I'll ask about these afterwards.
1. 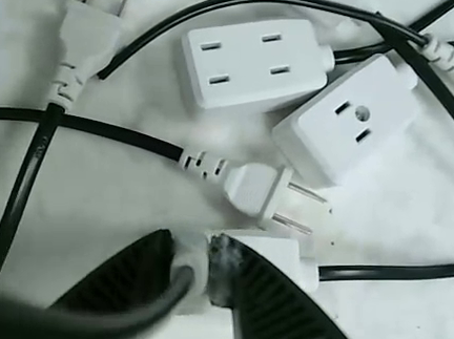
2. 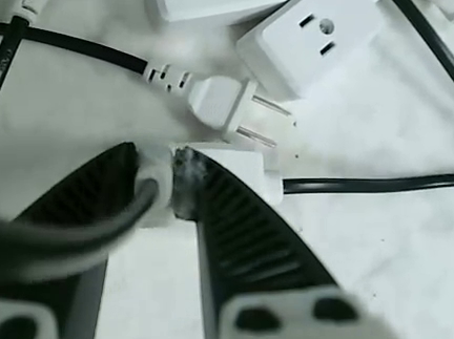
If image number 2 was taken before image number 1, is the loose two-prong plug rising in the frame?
no
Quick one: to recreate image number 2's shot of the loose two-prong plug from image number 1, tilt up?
no
